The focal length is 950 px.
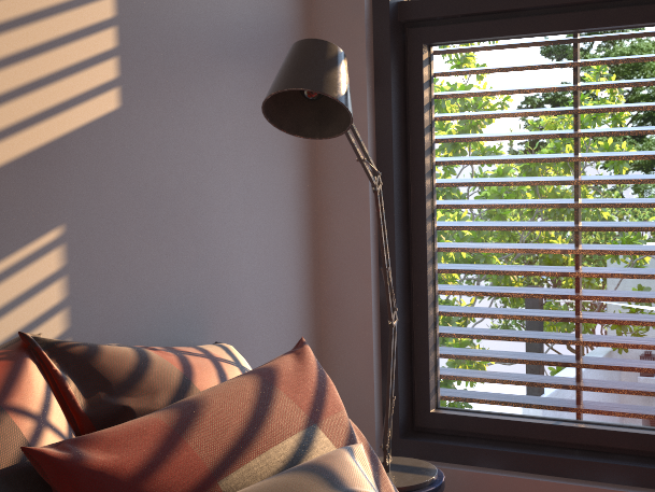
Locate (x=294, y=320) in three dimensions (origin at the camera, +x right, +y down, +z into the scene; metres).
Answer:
(-0.10, 0.23, 2.97)

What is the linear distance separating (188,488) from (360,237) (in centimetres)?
149

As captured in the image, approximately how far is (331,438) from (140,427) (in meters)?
0.39

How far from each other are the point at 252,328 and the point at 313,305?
0.34 m

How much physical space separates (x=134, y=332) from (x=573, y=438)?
1.35m

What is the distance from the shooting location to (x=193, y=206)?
254cm

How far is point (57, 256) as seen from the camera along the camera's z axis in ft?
7.04

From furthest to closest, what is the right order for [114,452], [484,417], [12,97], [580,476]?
[484,417] → [580,476] → [12,97] → [114,452]

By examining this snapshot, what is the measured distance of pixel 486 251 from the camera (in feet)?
9.76

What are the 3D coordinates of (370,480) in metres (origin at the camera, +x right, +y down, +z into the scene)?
(0.08, 0.43, 1.73)

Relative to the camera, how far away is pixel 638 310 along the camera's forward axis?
9.00 ft

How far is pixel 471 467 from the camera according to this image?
2906mm

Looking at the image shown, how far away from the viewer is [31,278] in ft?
6.84

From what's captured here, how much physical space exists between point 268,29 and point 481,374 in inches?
49.3

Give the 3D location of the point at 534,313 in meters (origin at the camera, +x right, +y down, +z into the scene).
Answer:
(0.64, 0.21, 2.91)

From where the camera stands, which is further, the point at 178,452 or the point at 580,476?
the point at 580,476

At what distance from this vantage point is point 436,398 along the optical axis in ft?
10.2

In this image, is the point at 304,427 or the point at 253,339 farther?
the point at 253,339

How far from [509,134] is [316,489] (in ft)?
5.47

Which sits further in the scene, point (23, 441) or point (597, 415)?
point (597, 415)

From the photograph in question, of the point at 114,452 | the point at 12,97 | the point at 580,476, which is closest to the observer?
the point at 114,452

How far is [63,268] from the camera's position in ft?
7.09

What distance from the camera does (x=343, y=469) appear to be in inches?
64.0
